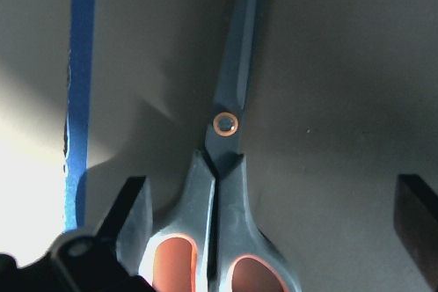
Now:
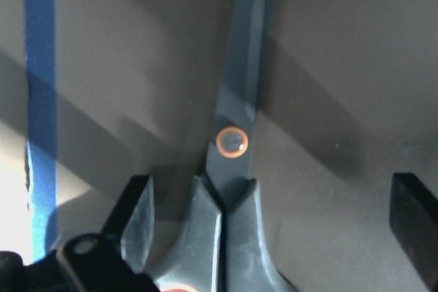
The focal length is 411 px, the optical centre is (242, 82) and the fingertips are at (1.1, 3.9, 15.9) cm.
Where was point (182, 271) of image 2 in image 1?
[183, 223]
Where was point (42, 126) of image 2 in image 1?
[79, 104]
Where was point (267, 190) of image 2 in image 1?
[252, 161]
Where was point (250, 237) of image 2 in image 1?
[237, 199]
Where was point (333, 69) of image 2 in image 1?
[307, 71]
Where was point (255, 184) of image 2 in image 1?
[242, 158]
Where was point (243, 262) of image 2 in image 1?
[230, 218]
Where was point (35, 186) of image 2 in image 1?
[71, 152]
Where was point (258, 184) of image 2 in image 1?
[244, 158]
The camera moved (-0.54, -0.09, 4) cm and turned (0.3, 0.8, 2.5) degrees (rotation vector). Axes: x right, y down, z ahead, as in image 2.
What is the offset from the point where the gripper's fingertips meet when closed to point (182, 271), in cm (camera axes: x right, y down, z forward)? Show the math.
Same point in image 1: (183, 223)
Lens distortion: small
Corrected for the turn = (183, 223) rotated by (-0.3, -0.8, -2.5) degrees = (183, 228)
Shift in y = 228 − 271 = -43 px
Pixels from centre = 228 − 82 = 146 px
Depth = (focal length × move down − pixels from centre × move ahead) ÷ shift = (411 × (-0.09) − 146 × 4) ÷ (-43) = (-36.99 − 584) ÷ (-43) = -620.99 ÷ (-43) = 14.4 cm
Right of the camera = (x − centre x) × depth ÷ focal length = (182 − 242) × 14.4 ÷ 411 = -2.1 cm
Down from the camera = (y − centre y) × depth ÷ focal length = (271 − 82) × 14.4 ÷ 411 = 6.6 cm
Offset = (right, down, depth) − fingertips = (-2.1, 6.6, 14.4) − (1.1, 3.9, 15.9) = (-3.2, 2.7, -1.5) cm
Would the fingertips close on that exact spot? no
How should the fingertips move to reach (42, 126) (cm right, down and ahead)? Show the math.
Same point in image 1: (79, 104)
Lens distortion: small
Corrected for the turn = (79, 104) rotated by (-0.3, -0.8, -2.5) degrees = (73, 114)
Shift in x = 73 − 42 = 31 px
Pixels from centre = 73 − 242 = -169 px
Depth = (focal length × move right − pixels from centre × move ahead) ÷ shift = (411 × (-0.54) − (-169) × 4) ÷ 31 = (-221.94 − (-676)) ÷ 31 = 454.06 ÷ 31 = 14.6 cm
Right of the camera = (x − centre x) × depth ÷ focal length = (42 − 242) × 14.6 ÷ 411 = -7.1 cm
Down from the camera = (y − centre y) × depth ÷ focal length = (126 − 82) × 14.6 ÷ 411 = 1.6 cm
Offset = (right, down, depth) − fingertips = (-7.1, 1.6, 14.6) − (1.1, 3.9, 15.9) = (-8.2, -2.3, -1.3) cm
Would the fingertips close on that exact spot? no
